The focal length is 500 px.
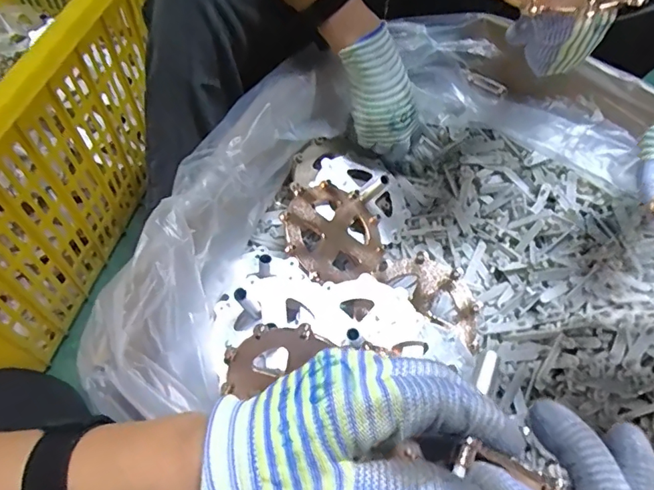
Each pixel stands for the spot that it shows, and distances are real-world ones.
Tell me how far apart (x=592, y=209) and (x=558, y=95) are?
154mm

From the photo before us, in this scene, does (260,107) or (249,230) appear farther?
(249,230)

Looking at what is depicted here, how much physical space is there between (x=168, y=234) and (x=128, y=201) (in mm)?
539

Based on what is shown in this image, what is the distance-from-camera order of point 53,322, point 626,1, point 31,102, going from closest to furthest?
point 626,1 < point 31,102 < point 53,322

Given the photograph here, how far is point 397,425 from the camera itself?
195 millimetres

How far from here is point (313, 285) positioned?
54.1 cm

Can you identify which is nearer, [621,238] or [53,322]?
[621,238]

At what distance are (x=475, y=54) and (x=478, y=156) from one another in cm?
13.3

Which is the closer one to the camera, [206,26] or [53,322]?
[206,26]

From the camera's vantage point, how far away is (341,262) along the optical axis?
0.627 meters

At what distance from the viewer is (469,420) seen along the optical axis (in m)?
0.202

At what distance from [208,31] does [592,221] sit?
490 mm

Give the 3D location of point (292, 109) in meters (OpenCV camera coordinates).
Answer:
(-0.041, -0.162, 0.588)

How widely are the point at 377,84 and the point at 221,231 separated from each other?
25.0 centimetres

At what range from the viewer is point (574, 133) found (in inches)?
23.63

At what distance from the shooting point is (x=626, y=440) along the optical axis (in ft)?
0.728

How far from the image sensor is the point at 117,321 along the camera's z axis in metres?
0.404

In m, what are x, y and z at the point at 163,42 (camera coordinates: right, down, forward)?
(-0.188, -0.234, 0.566)

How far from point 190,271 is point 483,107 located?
437 mm

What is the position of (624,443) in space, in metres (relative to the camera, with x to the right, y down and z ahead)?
(0.131, 0.088, 0.222)

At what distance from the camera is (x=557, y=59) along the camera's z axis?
1.459 ft

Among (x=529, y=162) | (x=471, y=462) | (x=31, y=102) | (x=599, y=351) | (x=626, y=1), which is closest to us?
(x=471, y=462)

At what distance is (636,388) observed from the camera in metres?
0.475
